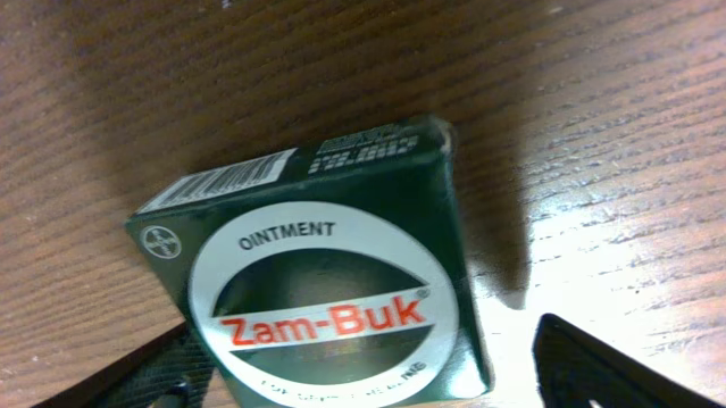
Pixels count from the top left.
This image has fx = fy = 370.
What's the camera depth reading for point (468,99)? A rough figure will do. Use a full sentence.
From where the picture was taken, point (468,99) is about 80 millimeters away.
I'd like to know how much farther point (89,316) is than point (299,247) from where the camera is. A rough figure will do. Use a full sentence.
The range offset of point (89,316) beyond point (299,247) is 54 millimeters.
Between point (484,155) and point (567,65), how far is it? A rough figure will do. Use a full sentence.
As the crow flies, point (567,65) to point (484,155) is 24 millimeters.
how far away is point (484,155) from the camera in this shot
A rough figure will do. Use a full sentence.
The estimated depth of point (484,155) from the camera is 85 millimeters.
Quick one: depth of point (349,144)? A rough figure will do. Use a full sentence.
Looking through the camera, point (349,144) is about 76 millimeters away.
Range to point (35,374)? A rough figure will do. Use a full sentence.
The z-distance from the camera to point (35,374) is 135 millimeters.
